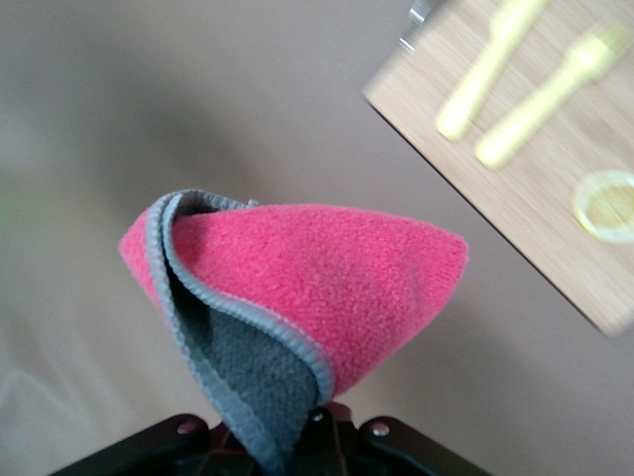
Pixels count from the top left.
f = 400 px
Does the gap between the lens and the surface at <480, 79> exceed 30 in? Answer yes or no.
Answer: no
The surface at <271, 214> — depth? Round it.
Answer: approximately 0.15 m
